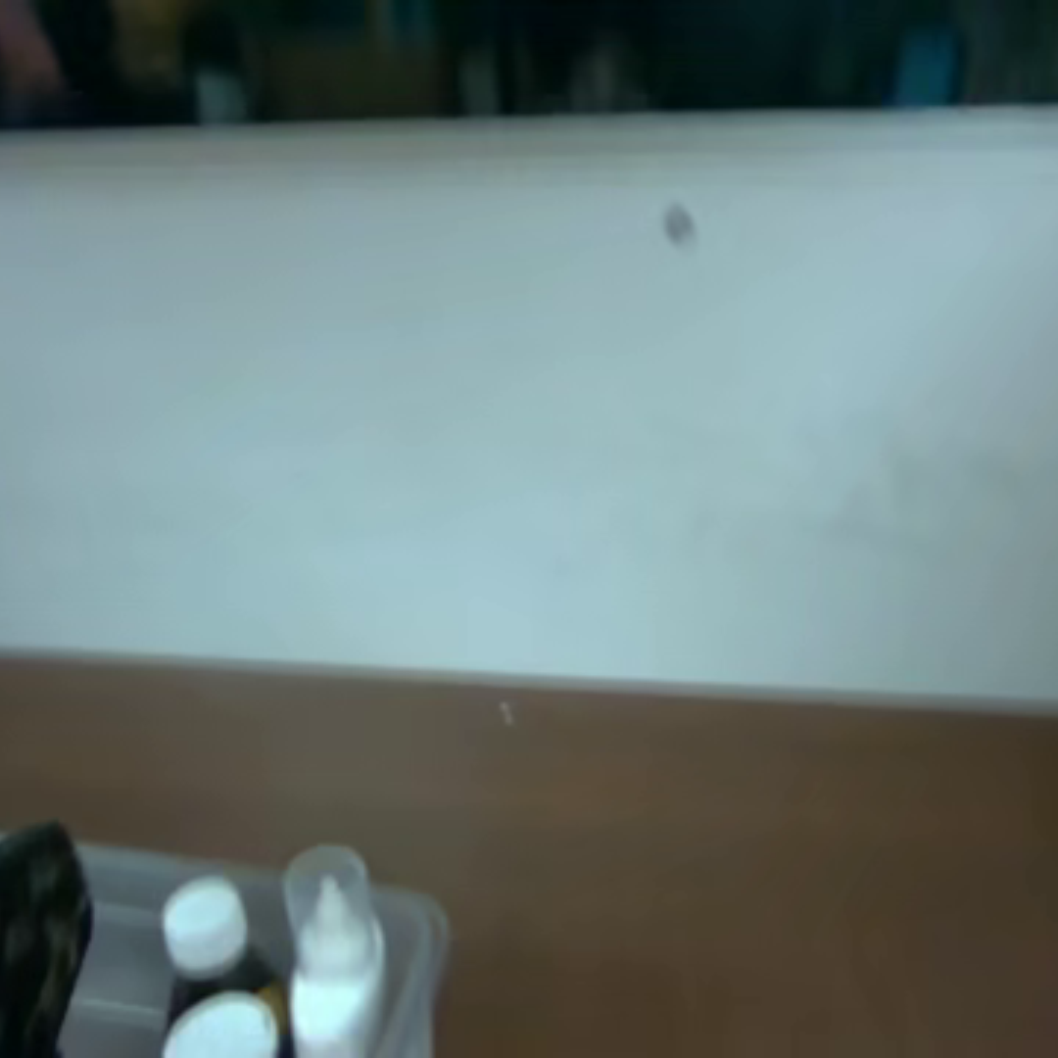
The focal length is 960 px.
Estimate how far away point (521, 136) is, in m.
0.591
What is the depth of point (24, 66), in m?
0.609
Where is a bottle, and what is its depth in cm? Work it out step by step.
Pixel: (327, 877)
Edges: (297, 954), (382, 950)
Apparent size = sqrt((382 - 297)^2 + (954 - 950)^2) = 85 px
Real size: about 3.3 cm
Distance from the camera = focal length * real size / apparent size = 960 * 3.3 / 85 = 37.3 cm
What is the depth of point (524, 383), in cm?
65.2
